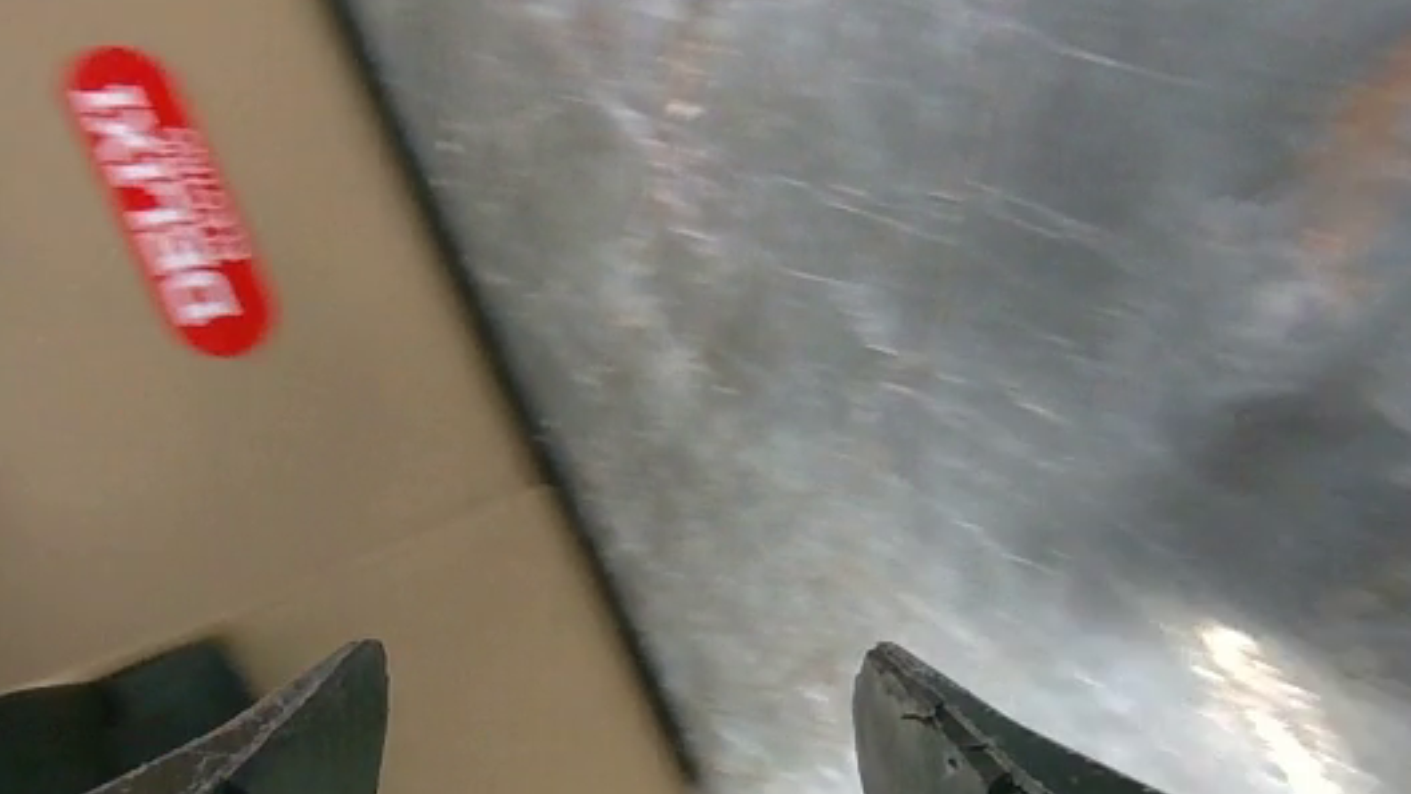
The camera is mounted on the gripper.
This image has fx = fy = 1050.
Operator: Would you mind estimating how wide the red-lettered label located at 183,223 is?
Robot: 2.7 cm
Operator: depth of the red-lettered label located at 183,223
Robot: 24.7 cm
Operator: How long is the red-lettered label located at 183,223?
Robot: 7.9 cm
